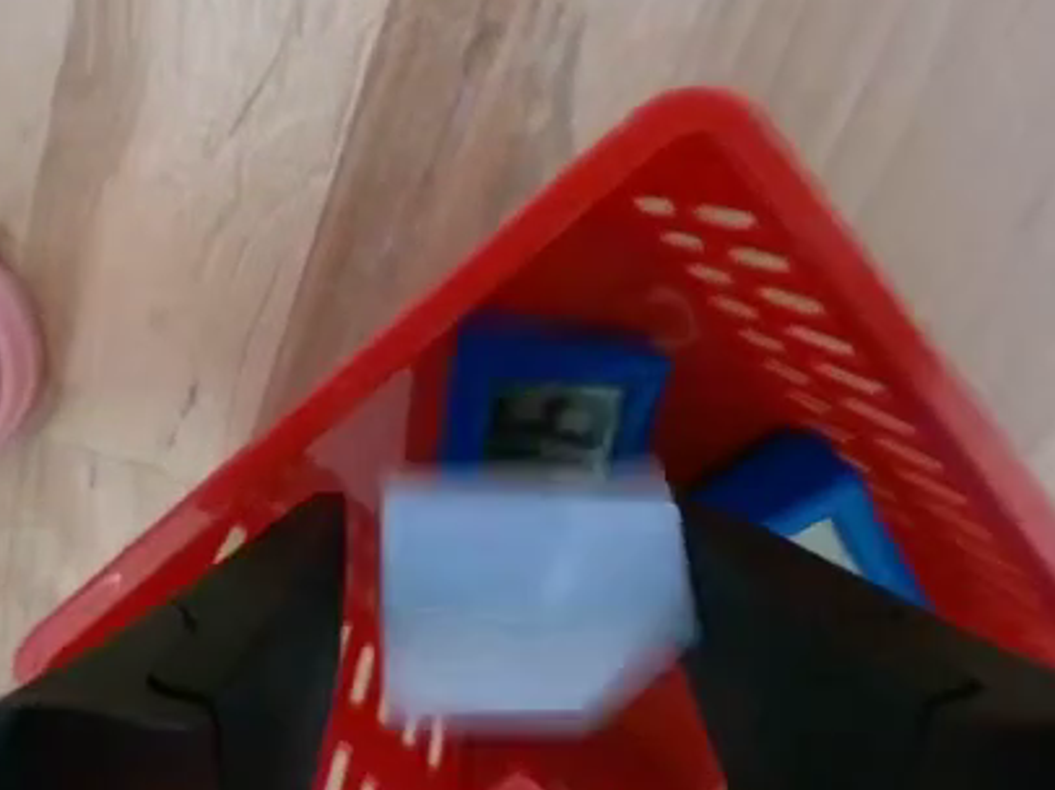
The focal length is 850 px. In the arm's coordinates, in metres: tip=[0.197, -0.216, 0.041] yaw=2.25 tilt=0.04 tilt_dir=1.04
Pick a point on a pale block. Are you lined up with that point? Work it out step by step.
Pale block: pixel (526, 593)
Where the gripper would land: (500, 522)
Error right in the picture ≈ 0.001 m
Error up in the picture ≈ 0.003 m
Picture right, in the arm's axes = (cos(yaw), sin(yaw)) = (cos(2.25), sin(2.25)) = (-0.628, 0.778)
Picture up, in the arm's axes = (-sin(yaw), cos(yaw)) = (-0.778, -0.628)
Move = error right × picture right + error up × picture up = 0.001 × (-0.628, 0.778) + 0.003 × (-0.778, -0.628) = (-0.003, -0.001) m
Target = tip + move = (0.197, -0.216) + (-0.003, -0.001) = (0.194, -0.217) m
Length of the move = √((-0.003)² + (-0.001)²) = 0.003 m
Lined up (within 0.02 m)? 0.003 < 0.02, so yes
